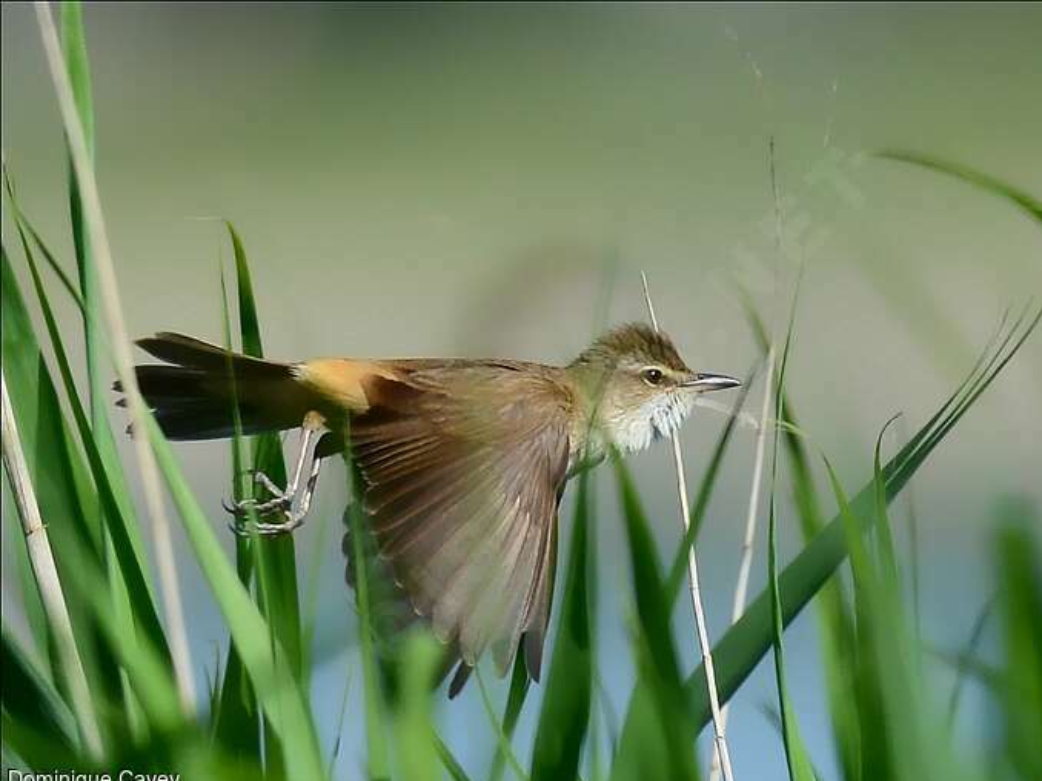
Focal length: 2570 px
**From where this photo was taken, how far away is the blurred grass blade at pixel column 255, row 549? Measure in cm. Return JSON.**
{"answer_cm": 64.6}

